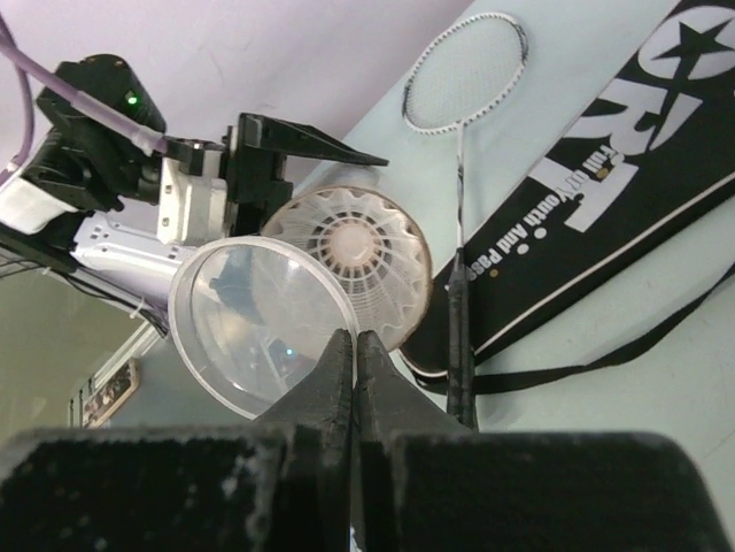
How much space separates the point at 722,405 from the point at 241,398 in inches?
14.77

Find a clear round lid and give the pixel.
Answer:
(250, 316)

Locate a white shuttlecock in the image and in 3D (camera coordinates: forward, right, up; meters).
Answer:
(354,246), at (0.186, -0.005, 0.011)

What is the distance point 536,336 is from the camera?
1.569 feet

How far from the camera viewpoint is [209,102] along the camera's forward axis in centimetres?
76.7

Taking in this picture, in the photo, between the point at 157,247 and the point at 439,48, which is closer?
the point at 157,247

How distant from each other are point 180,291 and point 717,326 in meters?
0.42

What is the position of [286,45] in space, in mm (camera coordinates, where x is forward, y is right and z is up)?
(767, -127, 360)

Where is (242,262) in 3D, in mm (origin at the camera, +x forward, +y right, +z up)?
(152, -38, 4)

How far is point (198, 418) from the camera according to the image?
2.366 feet

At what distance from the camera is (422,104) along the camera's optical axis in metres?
0.75

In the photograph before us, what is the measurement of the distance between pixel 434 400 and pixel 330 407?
441mm

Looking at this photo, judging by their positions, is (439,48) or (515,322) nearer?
(515,322)

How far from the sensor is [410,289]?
0.596 ft

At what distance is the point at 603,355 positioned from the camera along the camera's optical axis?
434 mm

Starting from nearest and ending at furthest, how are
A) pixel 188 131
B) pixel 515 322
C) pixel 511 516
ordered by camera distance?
pixel 511 516
pixel 515 322
pixel 188 131

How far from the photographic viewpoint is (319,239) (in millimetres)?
188

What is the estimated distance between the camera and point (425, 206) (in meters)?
0.65

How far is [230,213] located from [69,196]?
6.37 inches
